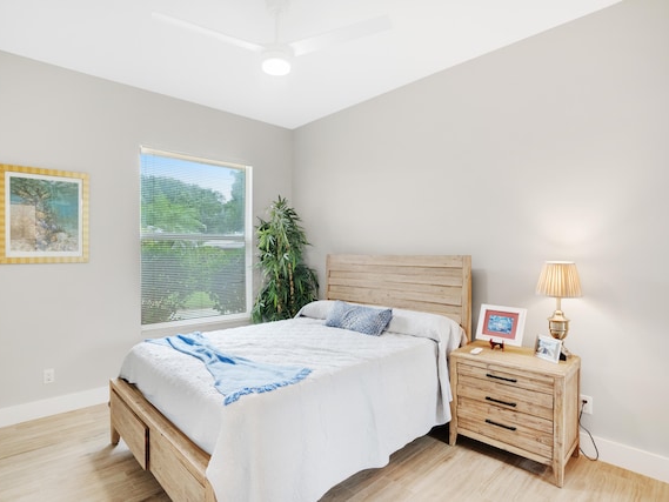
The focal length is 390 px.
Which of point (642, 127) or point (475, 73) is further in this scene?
point (475, 73)

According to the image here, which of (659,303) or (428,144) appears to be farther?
(428,144)

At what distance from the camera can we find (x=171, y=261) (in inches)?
152

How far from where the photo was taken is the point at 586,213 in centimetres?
260

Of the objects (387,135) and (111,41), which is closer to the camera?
(111,41)

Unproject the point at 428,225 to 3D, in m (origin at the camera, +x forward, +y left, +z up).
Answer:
(3.44, -0.82, 0.23)

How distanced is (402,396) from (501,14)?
2521mm

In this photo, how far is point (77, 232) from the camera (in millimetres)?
3181

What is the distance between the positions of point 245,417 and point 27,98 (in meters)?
3.09

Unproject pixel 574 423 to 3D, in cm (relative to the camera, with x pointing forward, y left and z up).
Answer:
(252, -152, -110)

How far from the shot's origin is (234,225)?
435 centimetres

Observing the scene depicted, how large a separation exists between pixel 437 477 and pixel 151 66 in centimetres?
365

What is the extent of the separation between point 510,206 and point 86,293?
139 inches

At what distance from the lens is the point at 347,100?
3.93m

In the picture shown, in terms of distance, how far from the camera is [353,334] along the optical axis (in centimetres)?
301

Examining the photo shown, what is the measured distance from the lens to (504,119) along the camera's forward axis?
297 centimetres

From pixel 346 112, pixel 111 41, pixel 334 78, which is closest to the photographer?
pixel 111 41

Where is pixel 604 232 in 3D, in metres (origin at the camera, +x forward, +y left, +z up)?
(2.53, -1.72, 0.12)

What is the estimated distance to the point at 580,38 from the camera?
8.57 ft

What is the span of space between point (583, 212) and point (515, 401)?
131 centimetres

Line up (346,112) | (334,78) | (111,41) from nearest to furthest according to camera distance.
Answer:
(111,41)
(334,78)
(346,112)

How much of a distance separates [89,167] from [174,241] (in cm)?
100

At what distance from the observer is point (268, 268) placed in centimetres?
419
